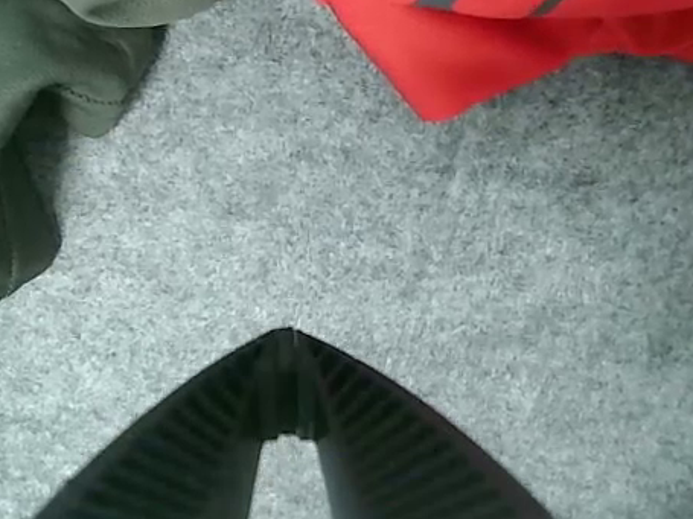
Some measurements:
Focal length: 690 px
The camera sees the surface at (664, 31) at a depth of 18.7 centimetres.
The z-distance from the camera to the surface at (451, 73) is 19.3 centimetres.
The z-distance from the camera to the surface at (244, 331) is 23.9 centimetres.
From the viewpoint of this photo, the surface at (469, 347) is 23.6 centimetres away.
The estimated depth of the surface at (638, 291) from the camera is 23.0 centimetres.
Measured in 3D, the distance from the surface at (469, 347) to the surface at (244, 331) is 7.7 centimetres.
